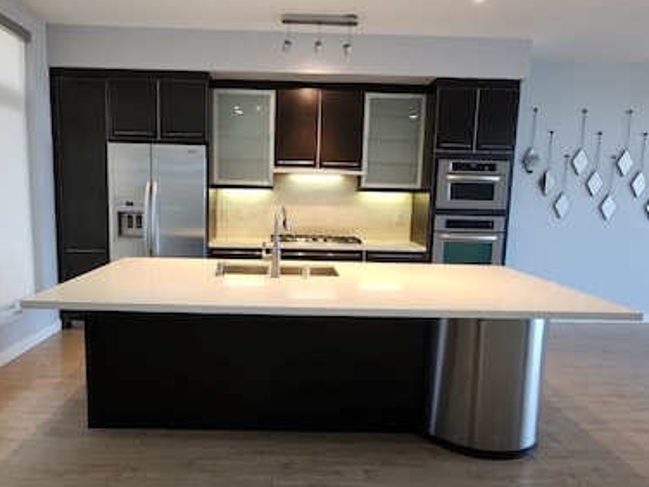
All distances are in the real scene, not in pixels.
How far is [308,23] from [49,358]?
3317 millimetres

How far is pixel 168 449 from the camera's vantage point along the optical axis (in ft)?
7.97

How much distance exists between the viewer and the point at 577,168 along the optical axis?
5368mm

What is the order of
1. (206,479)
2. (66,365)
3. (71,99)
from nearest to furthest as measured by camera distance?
(206,479)
(66,365)
(71,99)

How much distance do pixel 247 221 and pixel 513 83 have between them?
2.76 m

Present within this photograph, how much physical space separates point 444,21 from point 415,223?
184cm

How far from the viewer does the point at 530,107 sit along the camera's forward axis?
530 centimetres

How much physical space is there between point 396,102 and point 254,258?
197 cm

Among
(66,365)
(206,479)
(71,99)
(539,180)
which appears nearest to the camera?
(206,479)

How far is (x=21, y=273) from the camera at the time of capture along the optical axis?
3.82 metres

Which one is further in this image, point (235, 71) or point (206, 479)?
point (235, 71)

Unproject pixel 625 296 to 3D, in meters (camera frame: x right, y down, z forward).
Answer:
(3.21, 0.57, 5.59)

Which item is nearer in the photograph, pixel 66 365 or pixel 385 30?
pixel 66 365

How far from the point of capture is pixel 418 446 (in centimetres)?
264

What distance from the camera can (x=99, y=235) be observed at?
4310 millimetres

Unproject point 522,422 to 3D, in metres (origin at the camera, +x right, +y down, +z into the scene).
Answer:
(0.99, 0.91, 2.56)

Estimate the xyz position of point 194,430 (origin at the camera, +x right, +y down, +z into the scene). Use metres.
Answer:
(-0.73, 1.04, 2.65)

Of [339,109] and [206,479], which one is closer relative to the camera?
[206,479]

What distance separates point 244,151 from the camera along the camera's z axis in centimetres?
462

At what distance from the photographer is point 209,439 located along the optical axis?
2562 millimetres

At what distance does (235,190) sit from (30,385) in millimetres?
2587

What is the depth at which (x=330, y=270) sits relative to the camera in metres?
3.07

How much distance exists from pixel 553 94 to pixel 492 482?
4263 millimetres
